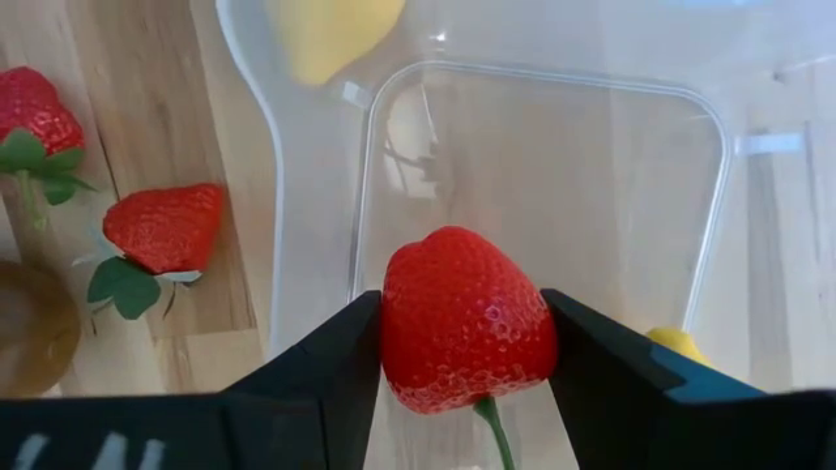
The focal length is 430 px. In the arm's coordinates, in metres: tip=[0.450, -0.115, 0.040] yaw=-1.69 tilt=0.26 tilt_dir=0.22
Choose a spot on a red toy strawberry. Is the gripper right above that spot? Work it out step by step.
Red toy strawberry: pixel (465, 320)
Spot straight below the gripper: (466, 307)
Error right in the image: about 0.000 m
Error up in the image: about 0.004 m
Image right, in the arm's axes = (cos(yaw), sin(yaw)) = (cos(-1.69), sin(-1.69)) = (-0.119, -0.993)
Image up, in the arm's axes = (-sin(yaw), cos(yaw)) = (0.993, -0.119)
Move = error right * image right + error up * image up = 0.000 * (-0.119, -0.993) + 0.004 * (0.993, -0.119) = (0.004, 0.000) m
New position = tip + move = (0.450, -0.115) + (0.004, 0.000) = (0.454, -0.115) m
Distance to move = sqrt(0.004^2 + 0.000^2) = 0.004 m
Lined up (within 0.02 m)? 0.004 < 0.02, so yes
